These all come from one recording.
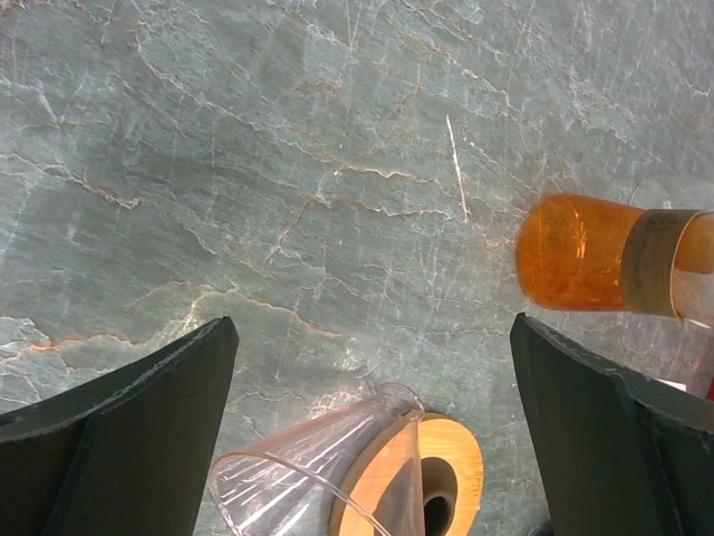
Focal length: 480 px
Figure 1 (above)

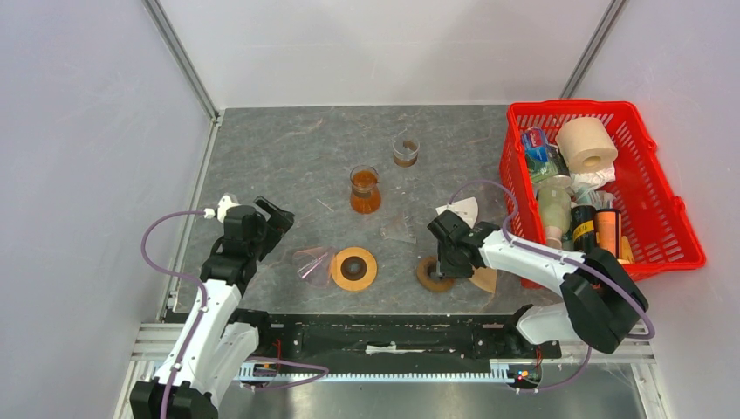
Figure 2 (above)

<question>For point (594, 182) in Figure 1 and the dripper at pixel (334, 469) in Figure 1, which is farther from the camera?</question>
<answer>point (594, 182) in Figure 1</answer>
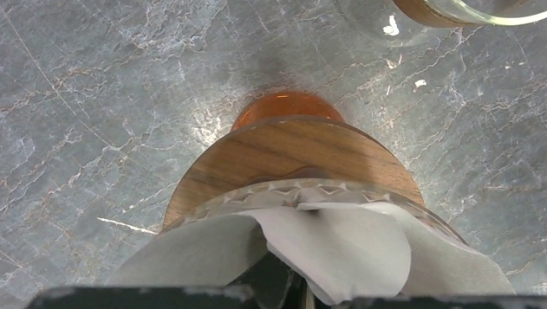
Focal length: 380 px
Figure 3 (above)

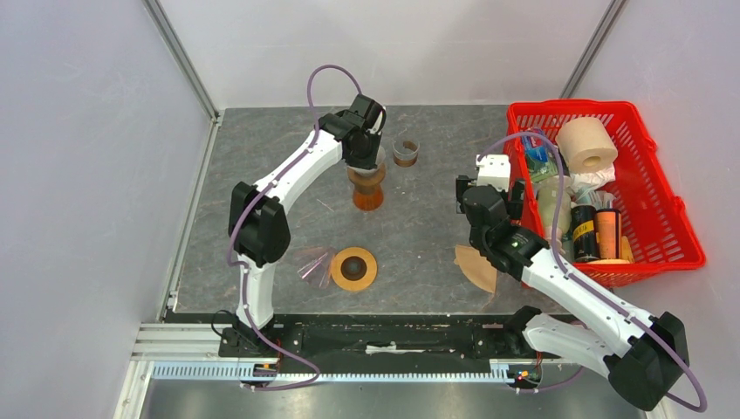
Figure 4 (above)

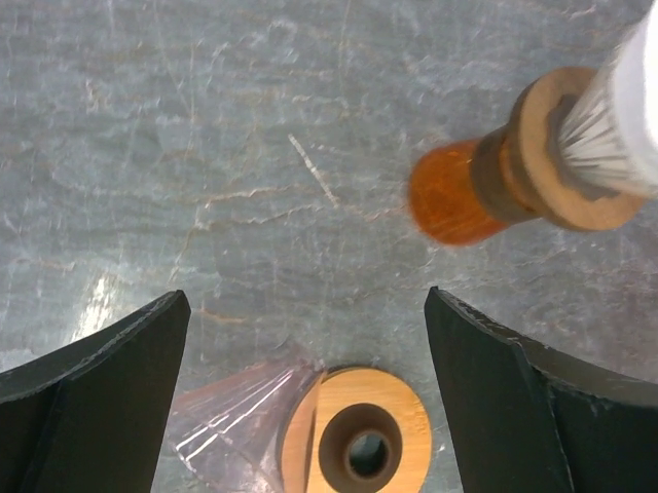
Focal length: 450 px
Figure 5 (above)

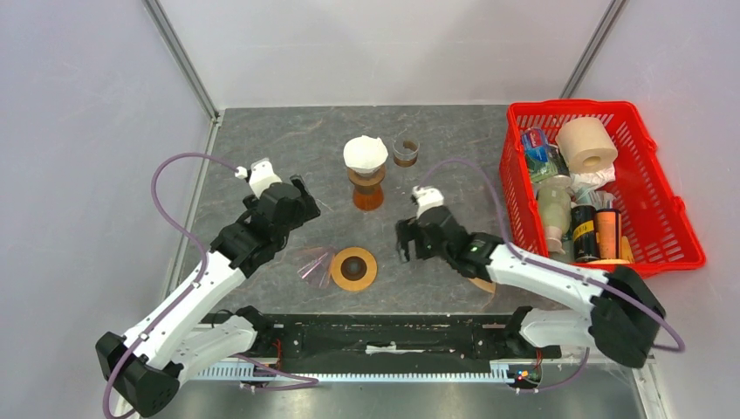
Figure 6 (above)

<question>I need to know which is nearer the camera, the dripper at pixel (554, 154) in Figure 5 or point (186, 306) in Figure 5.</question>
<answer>point (186, 306) in Figure 5</answer>
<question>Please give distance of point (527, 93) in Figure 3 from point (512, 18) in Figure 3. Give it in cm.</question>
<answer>17.3 cm</answer>
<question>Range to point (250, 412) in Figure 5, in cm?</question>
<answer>32.2 cm</answer>
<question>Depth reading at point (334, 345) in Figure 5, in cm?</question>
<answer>34.9 cm</answer>
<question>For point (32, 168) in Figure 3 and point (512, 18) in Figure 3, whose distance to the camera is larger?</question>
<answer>point (32, 168) in Figure 3</answer>
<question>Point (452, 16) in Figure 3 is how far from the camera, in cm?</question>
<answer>13.8 cm</answer>
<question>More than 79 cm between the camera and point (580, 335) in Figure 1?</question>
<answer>nope</answer>
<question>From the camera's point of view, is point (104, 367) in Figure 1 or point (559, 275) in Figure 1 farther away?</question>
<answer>point (559, 275) in Figure 1</answer>
